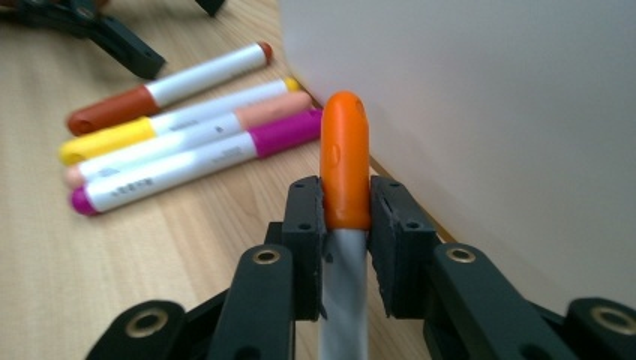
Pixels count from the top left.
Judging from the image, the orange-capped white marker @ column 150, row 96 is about 13.3 cm long.
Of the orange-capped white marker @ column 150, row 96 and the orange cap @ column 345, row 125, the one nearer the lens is the orange cap.
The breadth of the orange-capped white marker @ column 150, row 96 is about 1.4 cm.
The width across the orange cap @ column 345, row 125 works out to 1.5 cm.
